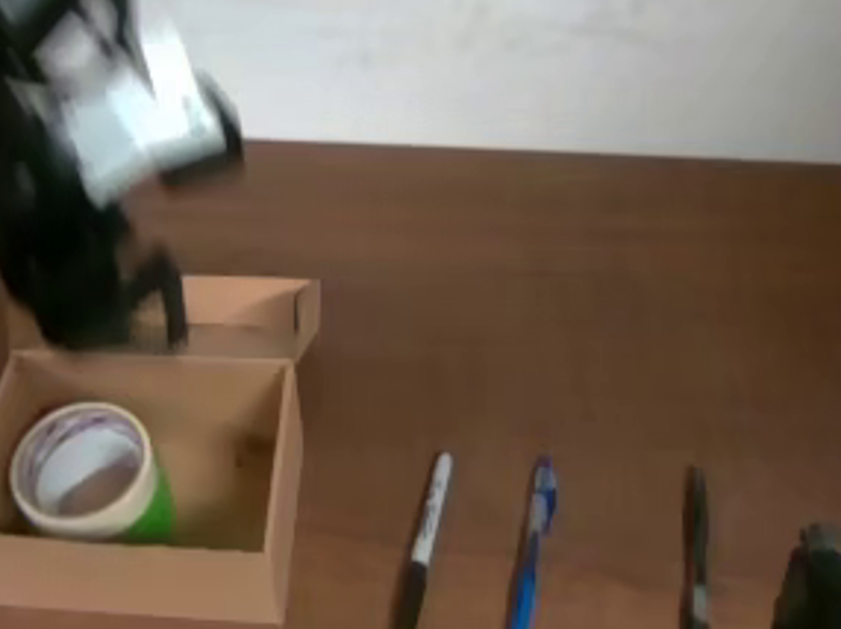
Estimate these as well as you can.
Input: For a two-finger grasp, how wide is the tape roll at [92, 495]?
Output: roughly 0.096 m
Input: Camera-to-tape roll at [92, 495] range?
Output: roughly 0.642 m
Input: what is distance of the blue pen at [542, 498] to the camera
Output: roughly 0.647 m
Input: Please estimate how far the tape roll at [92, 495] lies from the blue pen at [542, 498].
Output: roughly 0.304 m
